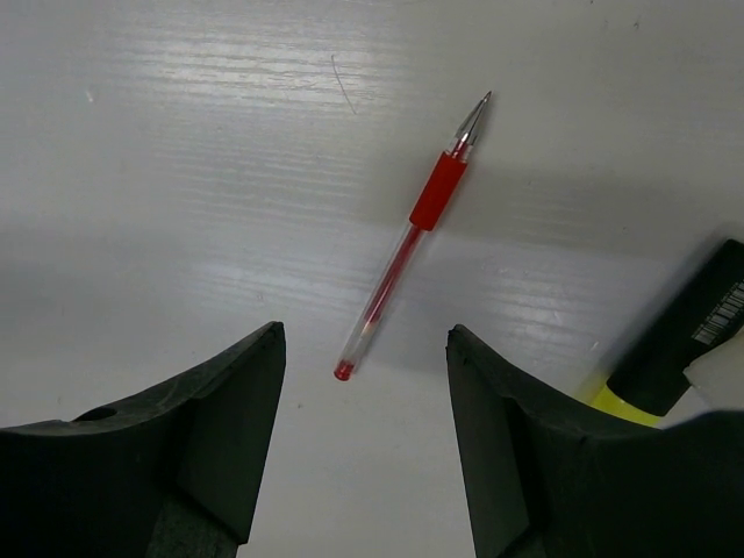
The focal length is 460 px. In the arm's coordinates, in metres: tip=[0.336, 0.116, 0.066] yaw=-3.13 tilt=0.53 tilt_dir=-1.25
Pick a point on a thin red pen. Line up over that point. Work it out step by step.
Thin red pen: pixel (450, 167)
Going straight down, the gripper lands at: (389, 279)
Error right in the picture ≈ 0.024 m
Error up in the picture ≈ 0.049 m
Picture right, in the arm's axes = (cos(yaw), sin(yaw)) = (cos(-3.13), sin(-3.13)) = (-1.000, -0.012)
Picture up, in the arm's axes = (-sin(yaw), cos(yaw)) = (0.012, -1.000)
Move = error right × picture right + error up × picture up = 0.024 × (-1.000, -0.012) + 0.049 × (0.012, -1.000) = (-0.023, -0.049) m
Target = tip + move = (0.336, 0.116) + (-0.023, -0.049) = (0.313, 0.067) m
Distance to move = √((-0.023)² + (-0.049)²) = 0.054 m
Lined up before moving (within 0.02 m)? 0.054 ≥ 0.02, so no
